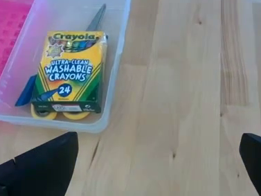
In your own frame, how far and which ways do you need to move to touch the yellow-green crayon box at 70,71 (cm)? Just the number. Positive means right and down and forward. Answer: -8.6, -0.8, 15.1
